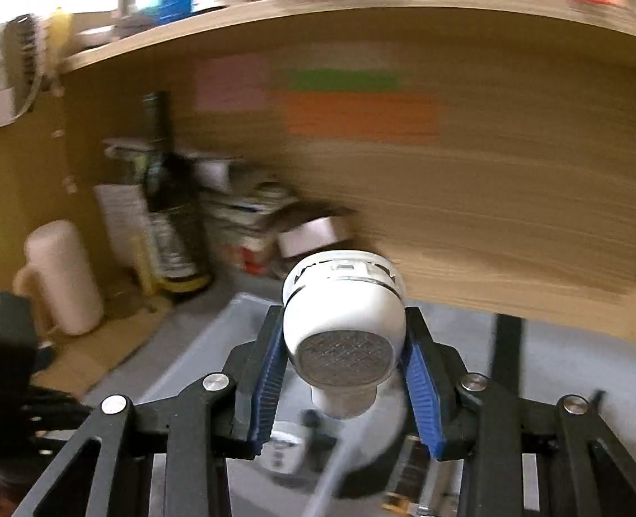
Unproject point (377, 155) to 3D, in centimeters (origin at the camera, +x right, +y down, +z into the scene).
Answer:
(7.6, -13.3, 43.1)

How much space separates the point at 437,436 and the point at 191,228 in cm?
38.0

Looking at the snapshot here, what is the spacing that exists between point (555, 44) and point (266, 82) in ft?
1.234

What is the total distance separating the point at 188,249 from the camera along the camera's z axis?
0.401 meters

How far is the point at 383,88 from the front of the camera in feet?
1.256

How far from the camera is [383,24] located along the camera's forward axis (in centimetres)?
23.0

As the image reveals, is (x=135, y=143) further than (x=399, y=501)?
Yes

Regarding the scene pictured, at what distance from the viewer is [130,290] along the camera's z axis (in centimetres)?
50.9

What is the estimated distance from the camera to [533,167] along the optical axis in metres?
0.345

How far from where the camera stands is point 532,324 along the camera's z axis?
0.370 metres

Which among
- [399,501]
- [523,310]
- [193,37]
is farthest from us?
[523,310]

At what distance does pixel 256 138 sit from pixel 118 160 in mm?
234

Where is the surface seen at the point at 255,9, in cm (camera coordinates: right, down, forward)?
(-4.7, -16.9, 19.0)

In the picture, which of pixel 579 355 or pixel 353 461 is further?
pixel 579 355

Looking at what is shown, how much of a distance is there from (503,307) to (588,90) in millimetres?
320

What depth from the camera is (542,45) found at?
0.232 m

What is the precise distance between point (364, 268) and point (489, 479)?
72 millimetres

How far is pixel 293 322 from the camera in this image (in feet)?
0.330

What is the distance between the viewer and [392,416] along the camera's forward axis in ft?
0.996

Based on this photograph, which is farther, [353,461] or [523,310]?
[523,310]

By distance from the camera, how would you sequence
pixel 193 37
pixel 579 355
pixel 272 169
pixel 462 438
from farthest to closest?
pixel 272 169 > pixel 579 355 > pixel 193 37 > pixel 462 438

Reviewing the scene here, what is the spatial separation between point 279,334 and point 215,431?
4.2 cm

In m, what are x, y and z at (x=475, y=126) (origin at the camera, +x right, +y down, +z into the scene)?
(0.184, -0.155, 0.356)
